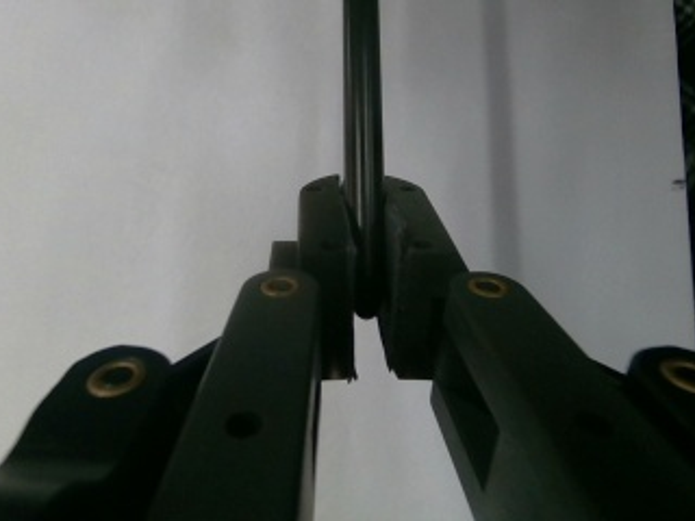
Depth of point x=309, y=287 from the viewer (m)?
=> Roughly 0.080 m.
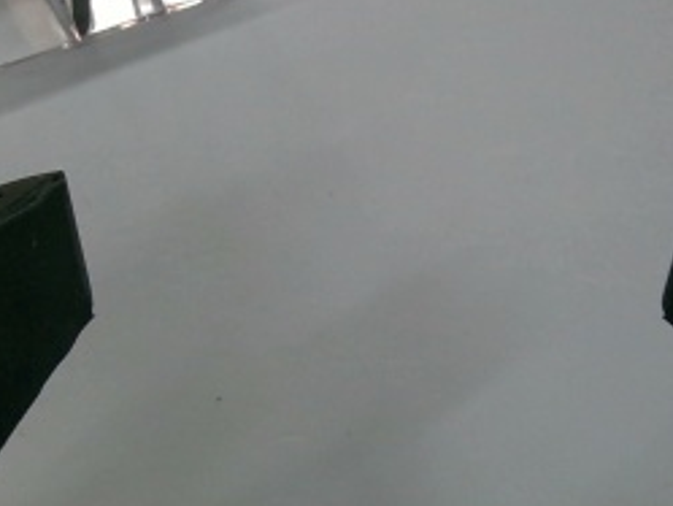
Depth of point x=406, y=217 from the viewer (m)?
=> Roughly 0.219 m.
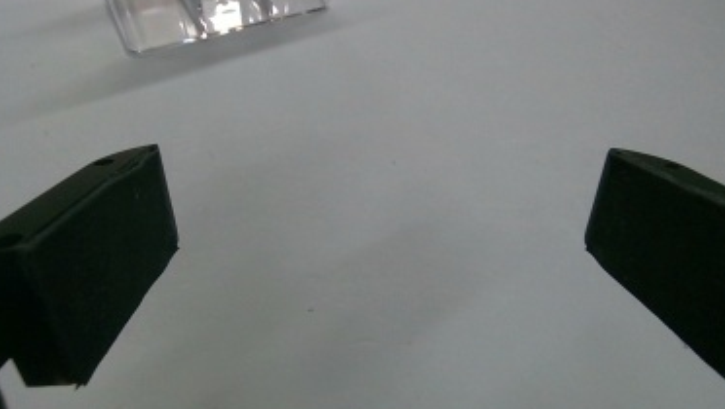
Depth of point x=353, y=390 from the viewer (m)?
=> Roughly 0.156 m.
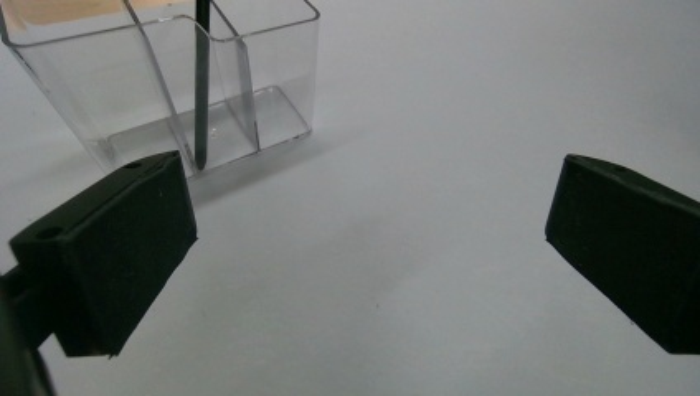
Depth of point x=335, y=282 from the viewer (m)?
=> Roughly 0.196 m.
